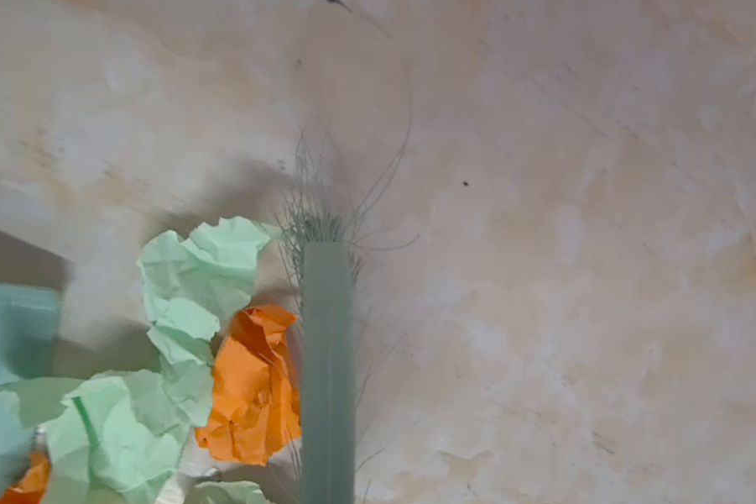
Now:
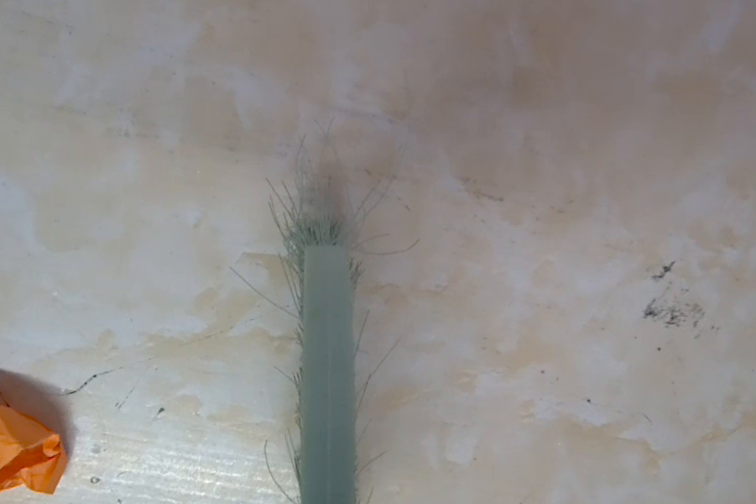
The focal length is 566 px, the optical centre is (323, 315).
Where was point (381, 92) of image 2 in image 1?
[565, 365]
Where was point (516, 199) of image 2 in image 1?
[621, 455]
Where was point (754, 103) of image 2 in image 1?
out of view
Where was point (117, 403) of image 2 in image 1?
out of view
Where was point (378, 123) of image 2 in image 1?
[555, 384]
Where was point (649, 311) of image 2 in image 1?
out of view
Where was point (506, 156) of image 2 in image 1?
[624, 425]
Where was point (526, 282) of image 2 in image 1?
out of view
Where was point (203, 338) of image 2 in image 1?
out of view
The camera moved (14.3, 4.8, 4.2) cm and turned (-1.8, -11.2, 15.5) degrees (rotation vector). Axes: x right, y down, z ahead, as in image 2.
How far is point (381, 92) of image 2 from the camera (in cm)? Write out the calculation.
Same point in image 1: (565, 365)
Lens distortion: small, but non-square pixels can throw off triangulation
Depth by eye ≈ 19.7 cm
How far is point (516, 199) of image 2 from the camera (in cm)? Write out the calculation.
Same point in image 1: (621, 455)
Lens distortion: small, but non-square pixels can throw off triangulation
Depth by eye ≈ 21.1 cm
